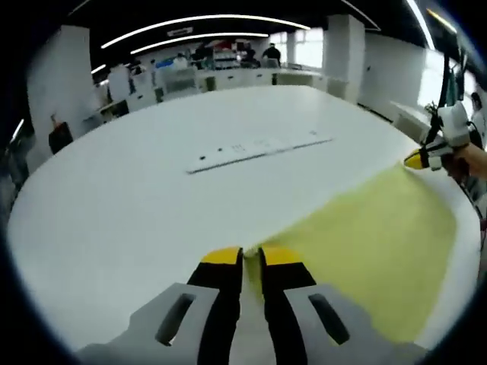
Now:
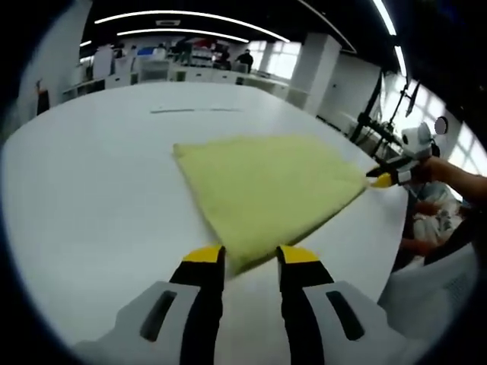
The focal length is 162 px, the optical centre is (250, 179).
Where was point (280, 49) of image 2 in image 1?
[303, 38]
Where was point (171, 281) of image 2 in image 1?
on the gripper
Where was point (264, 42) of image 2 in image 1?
[284, 34]
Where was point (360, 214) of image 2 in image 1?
out of view
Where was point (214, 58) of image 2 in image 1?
[239, 57]
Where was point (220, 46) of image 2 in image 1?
[241, 45]
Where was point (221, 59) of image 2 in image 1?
[247, 57]
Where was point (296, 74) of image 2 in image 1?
[327, 61]
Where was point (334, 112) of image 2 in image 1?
[374, 98]
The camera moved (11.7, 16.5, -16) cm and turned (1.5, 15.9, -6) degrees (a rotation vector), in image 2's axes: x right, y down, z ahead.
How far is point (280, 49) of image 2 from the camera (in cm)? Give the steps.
In image 1: (303, 38)
Lens distortion: too large to triangulate
Depth ≈ 422.6 cm
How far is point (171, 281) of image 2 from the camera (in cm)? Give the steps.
In image 1: it moves with the camera, so can't triangulate
Depth ≈ 6.2 cm
